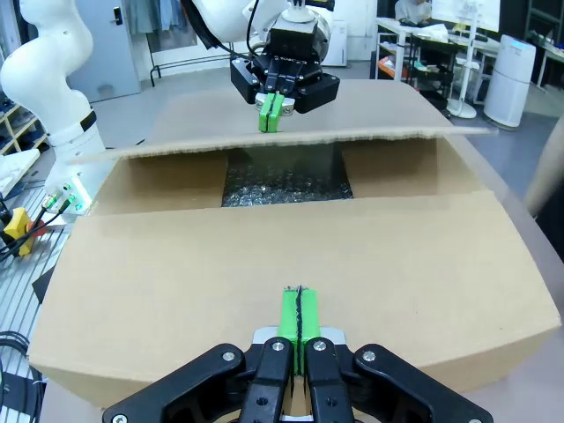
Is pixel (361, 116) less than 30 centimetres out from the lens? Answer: no
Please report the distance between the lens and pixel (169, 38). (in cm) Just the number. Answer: 340.4
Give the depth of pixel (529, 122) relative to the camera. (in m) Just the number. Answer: 2.544
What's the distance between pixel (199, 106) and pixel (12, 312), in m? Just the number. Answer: 0.581
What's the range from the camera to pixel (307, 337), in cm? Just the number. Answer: 11.5
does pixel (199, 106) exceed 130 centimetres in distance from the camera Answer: no
